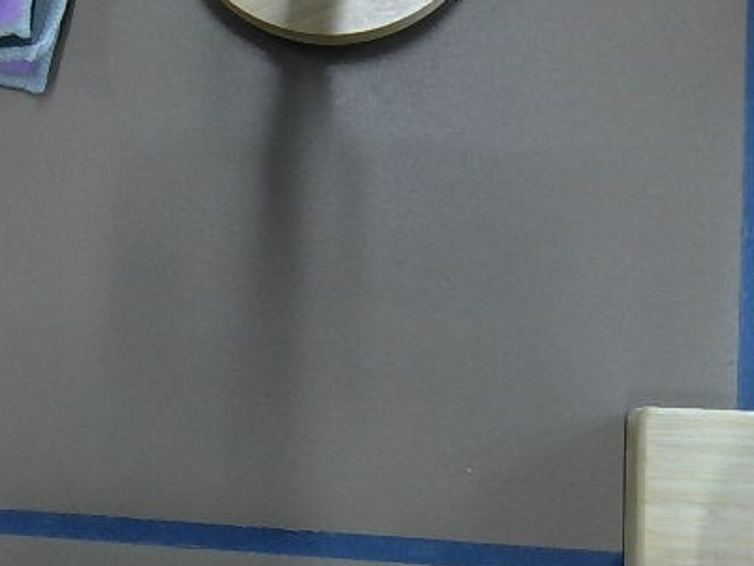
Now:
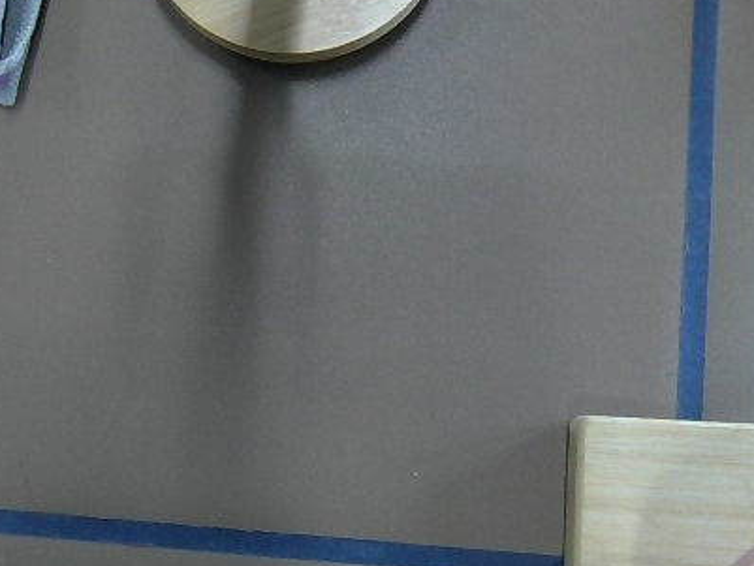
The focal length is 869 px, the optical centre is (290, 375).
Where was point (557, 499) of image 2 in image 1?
[615, 493]
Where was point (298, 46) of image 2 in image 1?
[339, 26]
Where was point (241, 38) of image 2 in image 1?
[280, 19]
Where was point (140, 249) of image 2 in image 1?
[177, 240]
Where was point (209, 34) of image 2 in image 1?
[246, 16]
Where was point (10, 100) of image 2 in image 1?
[40, 87]
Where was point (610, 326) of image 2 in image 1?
[667, 314]
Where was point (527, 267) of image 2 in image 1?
[580, 254]
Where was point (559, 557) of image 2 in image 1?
[619, 554]
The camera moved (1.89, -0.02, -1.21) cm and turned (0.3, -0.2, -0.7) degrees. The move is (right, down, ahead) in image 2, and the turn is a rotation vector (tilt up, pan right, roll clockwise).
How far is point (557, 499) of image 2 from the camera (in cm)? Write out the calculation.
In image 1: (615, 493)
Lens distortion: small
With the camera's turn undone = (615, 493) rotated by (-0.3, 0.2, 0.7) degrees = (617, 502)
Parallax in x = 617 - 557 = 60 px
Pixels from centre = 617 - 290 = 327 px
Depth = (focal length · move right - pixels from centre · move ahead) / parallax = (869 · 1.89 - 327 · (-1.21)) / 60 = (1642.41 - (-395.67)) / 60 = 2038.08 / 60 = 34.0 cm
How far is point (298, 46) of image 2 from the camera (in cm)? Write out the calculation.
In image 1: (339, 26)
Lens distortion: small
With the camera's turn undone = (339, 26) rotated by (-0.3, 0.2, 0.7) degrees = (346, 32)
Parallax in x = 346 - 298 = 48 px
Pixels from centre = 346 - 290 = 56 px
Depth = (focal length · move right - pixels from centre · move ahead) / parallax = (869 · 1.89 - 56 · (-1.21)) / 48 = (1642.41 - (-67.76)) / 48 = 1710.17 / 48 = 35.6 cm
